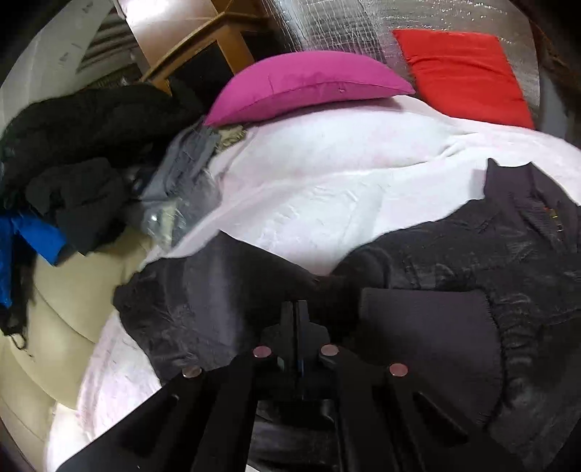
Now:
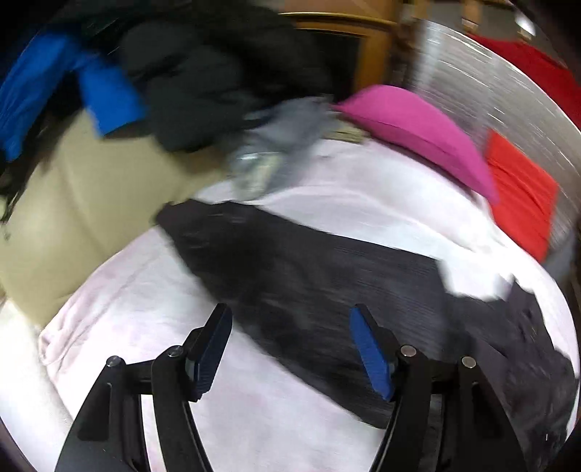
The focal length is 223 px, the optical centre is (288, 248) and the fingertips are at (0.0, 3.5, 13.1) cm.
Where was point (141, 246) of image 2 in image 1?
[110, 328]
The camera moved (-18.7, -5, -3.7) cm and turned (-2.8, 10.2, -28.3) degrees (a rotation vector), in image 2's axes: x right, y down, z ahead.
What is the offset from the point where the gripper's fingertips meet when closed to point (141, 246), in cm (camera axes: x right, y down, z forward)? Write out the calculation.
Same point in image 1: (110, 328)
Lens distortion: too large to triangulate
Depth ≈ 26.8 cm
Right of the camera ≈ -21.1 cm
Down from the camera ≈ -0.3 cm
From the fingertips = (right, down, depth) - fingertips = (-21.1, -0.3, 26.8) - (0.0, 3.5, 13.1) = (-21.1, -3.8, 13.7) cm
Between the fingers? no
